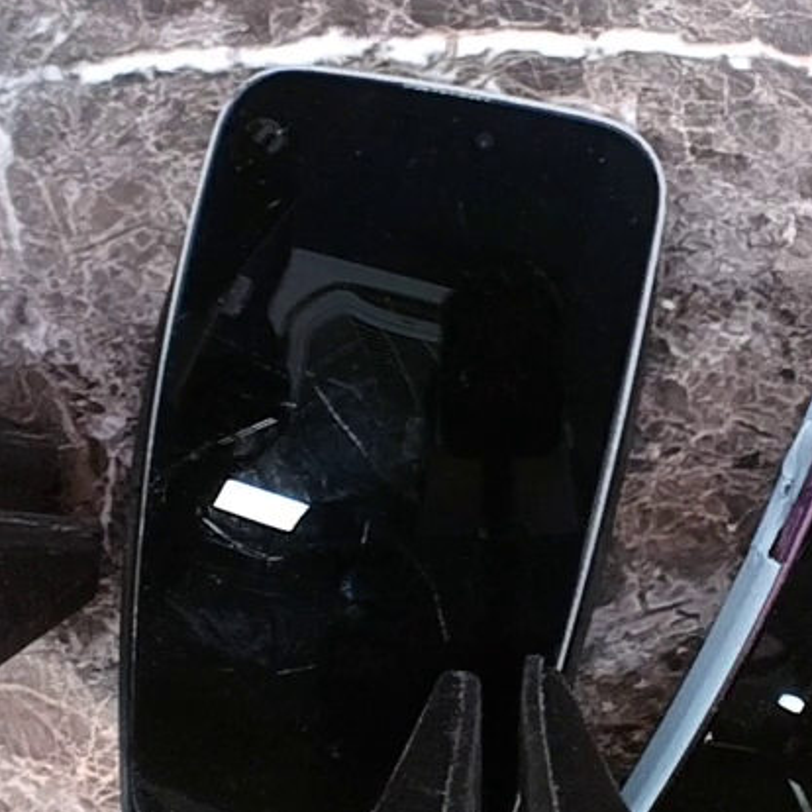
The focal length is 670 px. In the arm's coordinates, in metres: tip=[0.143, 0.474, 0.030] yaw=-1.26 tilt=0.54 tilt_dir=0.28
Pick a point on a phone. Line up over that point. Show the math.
Phone: at (399, 375)
Going straight down, the gripper lands at: (500, 692)
Error right in the picture ≈ -0.015 m
Error up in the picture ≈ 0.049 m
Picture right, in the arm's axes = (cos(yaw), sin(yaw)) = (cos(-1.26), sin(-1.26)) = (0.306, -0.952)
Picture up, in the arm's axes = (-sin(yaw), cos(yaw)) = (0.952, 0.306)
Move = error right × picture right + error up × picture up = -0.015 × (0.306, -0.952) + 0.049 × (0.952, 0.306) = (0.042, 0.029) m
New position = tip + move = (0.143, 0.474) + (0.042, 0.029) = (0.185, 0.503) m
Distance to move = √(0.042² + 0.029²) = 0.051 m
Lined up before moving (within 0.02 m)? 0.051 ≥ 0.02, so no
